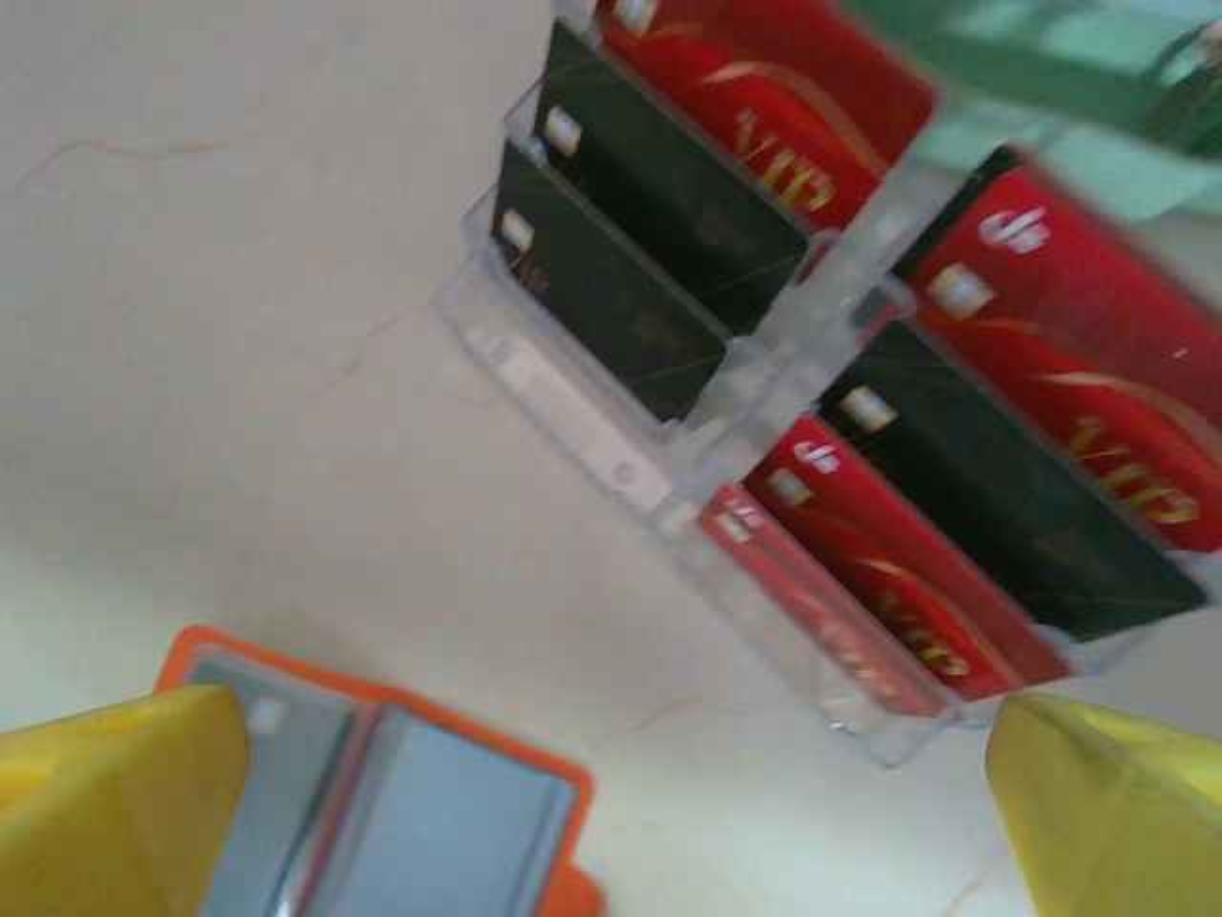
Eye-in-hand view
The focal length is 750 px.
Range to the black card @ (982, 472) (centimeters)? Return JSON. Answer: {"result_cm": 16.9}
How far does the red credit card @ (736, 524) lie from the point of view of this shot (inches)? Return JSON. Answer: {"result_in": 8.7}
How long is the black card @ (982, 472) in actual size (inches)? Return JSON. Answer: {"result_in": 3.3}
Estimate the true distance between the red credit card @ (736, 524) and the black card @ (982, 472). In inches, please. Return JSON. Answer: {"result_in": 2.8}
